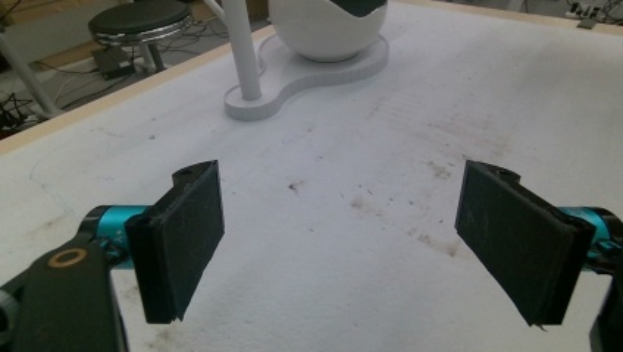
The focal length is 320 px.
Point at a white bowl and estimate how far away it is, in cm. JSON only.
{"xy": [325, 33], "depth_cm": 33.6}
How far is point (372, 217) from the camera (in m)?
0.22
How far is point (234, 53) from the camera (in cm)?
29.9
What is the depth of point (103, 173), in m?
0.27
